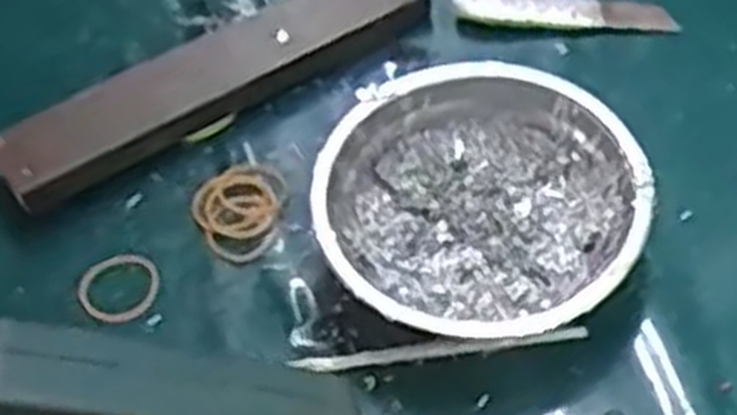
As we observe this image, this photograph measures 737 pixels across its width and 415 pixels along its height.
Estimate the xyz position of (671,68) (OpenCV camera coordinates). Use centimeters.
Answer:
(14.1, -6.6, 53.1)

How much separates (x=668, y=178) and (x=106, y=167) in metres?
0.24

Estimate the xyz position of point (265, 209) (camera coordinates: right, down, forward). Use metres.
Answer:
(-0.042, 0.001, 0.501)

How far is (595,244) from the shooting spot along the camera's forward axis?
451 millimetres

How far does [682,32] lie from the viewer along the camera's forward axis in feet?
1.77

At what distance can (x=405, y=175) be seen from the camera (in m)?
0.49

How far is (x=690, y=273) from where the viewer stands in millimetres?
464

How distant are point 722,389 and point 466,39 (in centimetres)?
21.4

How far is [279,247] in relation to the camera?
1.591ft

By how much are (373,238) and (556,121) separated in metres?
0.09

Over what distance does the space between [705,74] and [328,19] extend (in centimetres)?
17.3

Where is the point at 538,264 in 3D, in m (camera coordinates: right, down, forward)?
(0.068, 0.023, 0.460)

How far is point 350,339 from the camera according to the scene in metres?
0.46

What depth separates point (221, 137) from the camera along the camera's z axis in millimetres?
527

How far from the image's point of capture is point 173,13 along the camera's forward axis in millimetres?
578

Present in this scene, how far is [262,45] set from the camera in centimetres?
52.7
